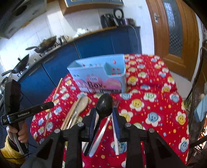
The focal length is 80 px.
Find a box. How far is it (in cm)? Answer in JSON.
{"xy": [99, 72], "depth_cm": 21.4}
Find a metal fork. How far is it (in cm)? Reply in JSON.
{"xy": [103, 128], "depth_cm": 17.5}
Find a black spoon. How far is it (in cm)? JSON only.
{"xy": [104, 104], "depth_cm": 11.7}
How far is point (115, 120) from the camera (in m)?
0.093
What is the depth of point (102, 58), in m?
0.246
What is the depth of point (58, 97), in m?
0.325
